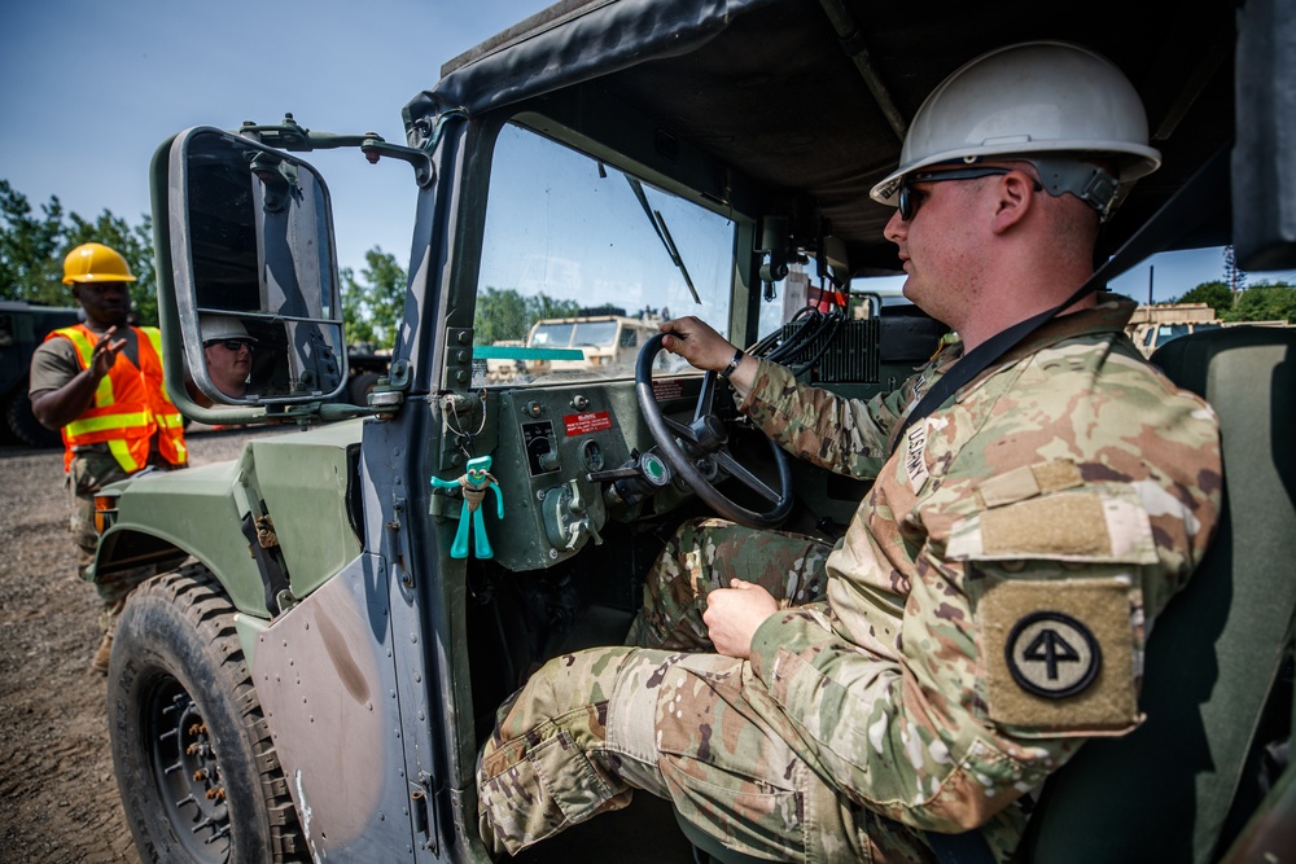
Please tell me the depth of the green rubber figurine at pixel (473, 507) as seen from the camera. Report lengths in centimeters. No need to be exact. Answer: approx. 102 cm
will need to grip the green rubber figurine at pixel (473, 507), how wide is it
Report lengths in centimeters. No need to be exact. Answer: approx. 9 cm
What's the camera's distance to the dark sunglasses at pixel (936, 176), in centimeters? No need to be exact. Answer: approx. 95 cm
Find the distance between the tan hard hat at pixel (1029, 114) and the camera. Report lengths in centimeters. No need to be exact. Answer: approx. 89 cm
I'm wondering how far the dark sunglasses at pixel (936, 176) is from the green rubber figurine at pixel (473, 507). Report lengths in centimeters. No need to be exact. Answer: approx. 68 cm
